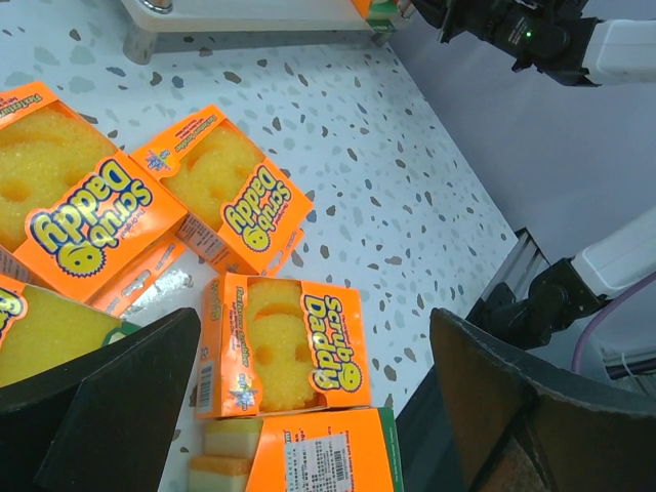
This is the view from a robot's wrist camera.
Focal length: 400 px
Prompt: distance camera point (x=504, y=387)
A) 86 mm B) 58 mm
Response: A) 86 mm

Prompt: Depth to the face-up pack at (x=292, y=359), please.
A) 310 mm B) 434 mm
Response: A) 310 mm

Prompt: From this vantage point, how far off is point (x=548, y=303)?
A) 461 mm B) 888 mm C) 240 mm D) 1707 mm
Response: A) 461 mm

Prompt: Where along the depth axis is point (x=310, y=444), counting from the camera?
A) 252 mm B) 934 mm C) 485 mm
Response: A) 252 mm

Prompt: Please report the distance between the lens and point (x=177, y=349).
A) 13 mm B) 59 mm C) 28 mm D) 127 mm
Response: D) 127 mm

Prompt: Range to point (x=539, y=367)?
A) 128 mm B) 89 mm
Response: B) 89 mm

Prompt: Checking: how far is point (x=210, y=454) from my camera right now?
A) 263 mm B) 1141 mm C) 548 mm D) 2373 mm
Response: A) 263 mm

